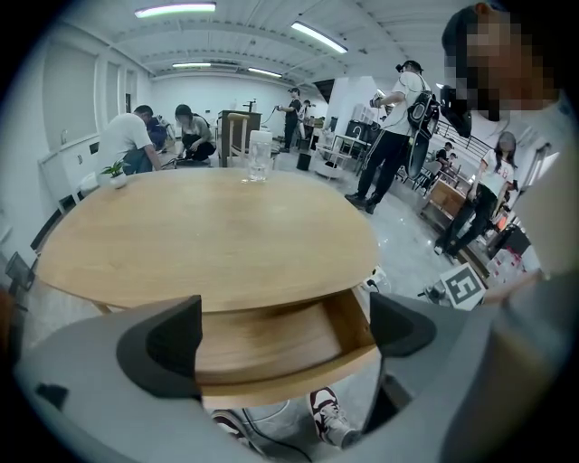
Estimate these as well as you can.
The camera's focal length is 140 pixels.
farther from camera: point (385, 273) than point (180, 165)? (Y/N) N
Give me the direct distance from point (396, 187) to point (180, 165). about 155.0 inches
Which is further into the scene, point (261, 252) or point (173, 204)? point (173, 204)
What's the distance to point (352, 149) from the camera position? about 124.3 inches
